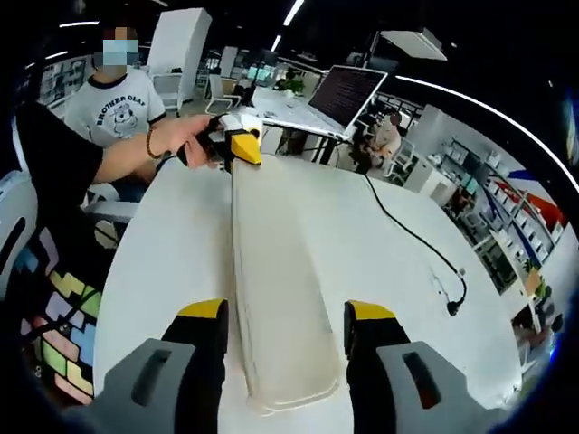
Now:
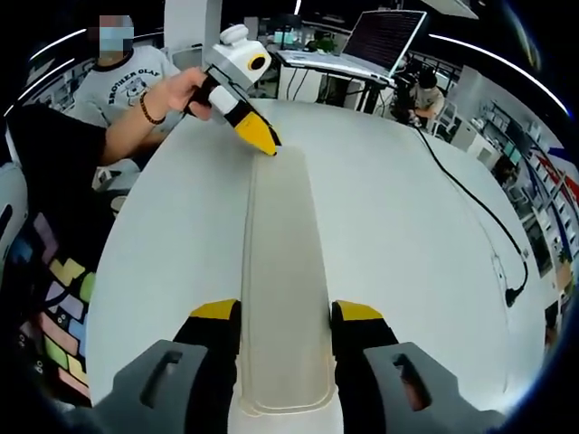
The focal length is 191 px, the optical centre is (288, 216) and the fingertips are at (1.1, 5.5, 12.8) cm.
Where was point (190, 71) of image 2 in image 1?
[194, 120]
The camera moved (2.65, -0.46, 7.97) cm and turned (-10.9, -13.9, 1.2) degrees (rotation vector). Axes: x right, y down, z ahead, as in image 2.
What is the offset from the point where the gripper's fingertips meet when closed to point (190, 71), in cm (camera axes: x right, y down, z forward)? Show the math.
In image 1: (194, 120)
Lens distortion: too large to triangulate
Depth by eye ≈ 15.6 cm
Right of the camera ≈ -11.7 cm
Down from the camera ≈ -17.3 cm
Offset = (right, down, depth) - fingertips = (-11.7, -17.3, 15.6) - (1.1, 5.5, 12.8) = (-12.8, -22.8, 2.8) cm
If I closed now, would that point be between the fingertips? no
